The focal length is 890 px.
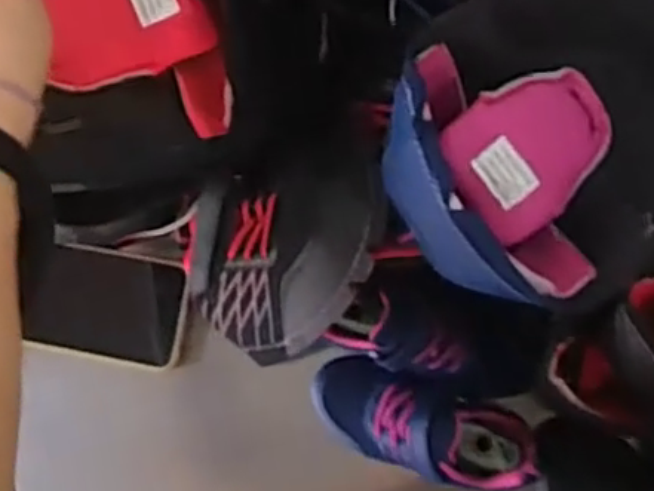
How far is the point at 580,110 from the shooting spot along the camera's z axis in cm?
49.2

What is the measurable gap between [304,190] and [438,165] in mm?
94

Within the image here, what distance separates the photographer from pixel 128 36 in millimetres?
528

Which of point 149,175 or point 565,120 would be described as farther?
point 149,175

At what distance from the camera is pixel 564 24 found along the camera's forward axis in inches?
19.29

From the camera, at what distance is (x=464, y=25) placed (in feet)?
1.550

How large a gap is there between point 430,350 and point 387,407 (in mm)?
46

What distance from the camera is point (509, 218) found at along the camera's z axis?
477mm

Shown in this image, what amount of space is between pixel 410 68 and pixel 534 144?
0.262 feet

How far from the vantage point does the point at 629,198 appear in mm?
485

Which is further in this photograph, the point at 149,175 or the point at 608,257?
the point at 149,175

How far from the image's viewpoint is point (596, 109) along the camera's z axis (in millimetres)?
491

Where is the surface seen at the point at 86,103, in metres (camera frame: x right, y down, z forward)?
(-0.146, -0.087, 0.533)

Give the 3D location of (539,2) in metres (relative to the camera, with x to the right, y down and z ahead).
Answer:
(0.116, -0.133, 0.483)

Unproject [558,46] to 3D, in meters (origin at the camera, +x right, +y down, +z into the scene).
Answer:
(0.129, -0.111, 0.493)

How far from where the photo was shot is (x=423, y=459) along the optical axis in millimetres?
545

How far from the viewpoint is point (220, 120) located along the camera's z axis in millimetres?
542

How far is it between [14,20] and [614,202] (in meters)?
0.335

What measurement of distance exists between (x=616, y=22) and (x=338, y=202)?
181 mm

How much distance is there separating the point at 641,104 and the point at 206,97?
25.3 centimetres

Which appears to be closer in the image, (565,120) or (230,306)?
(565,120)
